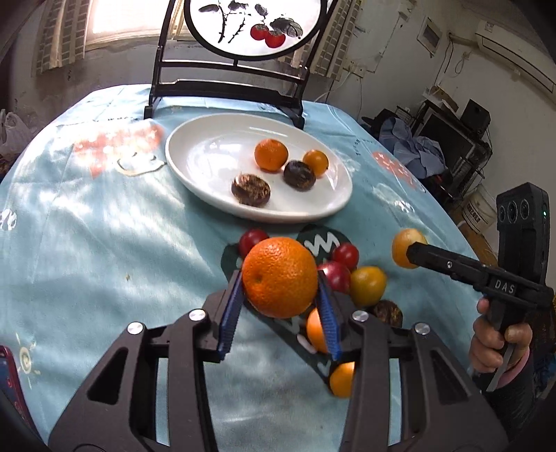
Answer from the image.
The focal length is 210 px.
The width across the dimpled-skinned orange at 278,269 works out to 0.04 meters.
